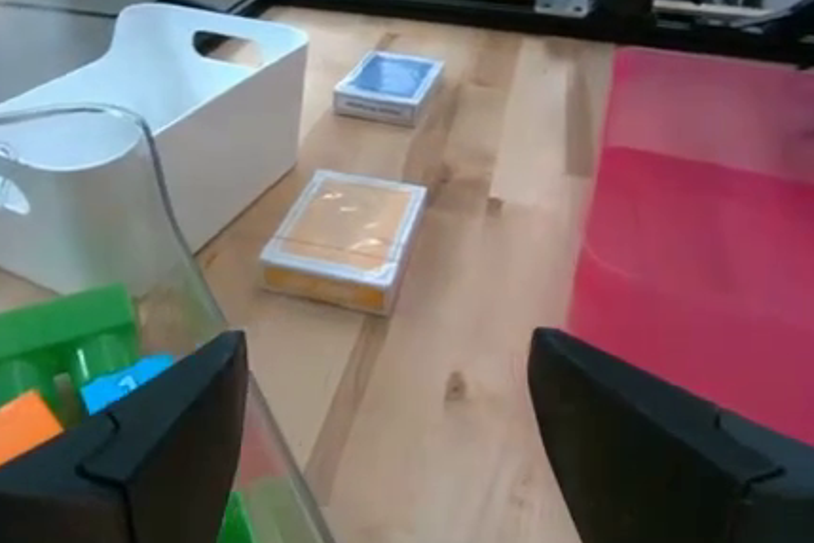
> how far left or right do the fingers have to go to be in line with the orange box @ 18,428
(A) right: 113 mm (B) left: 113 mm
B
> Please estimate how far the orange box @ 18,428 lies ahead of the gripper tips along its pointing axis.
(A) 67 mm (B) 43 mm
A
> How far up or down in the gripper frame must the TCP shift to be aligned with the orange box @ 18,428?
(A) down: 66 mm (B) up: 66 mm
A
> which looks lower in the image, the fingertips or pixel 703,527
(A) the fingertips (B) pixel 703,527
B
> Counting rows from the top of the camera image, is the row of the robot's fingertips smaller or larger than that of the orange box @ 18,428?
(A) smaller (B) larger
A
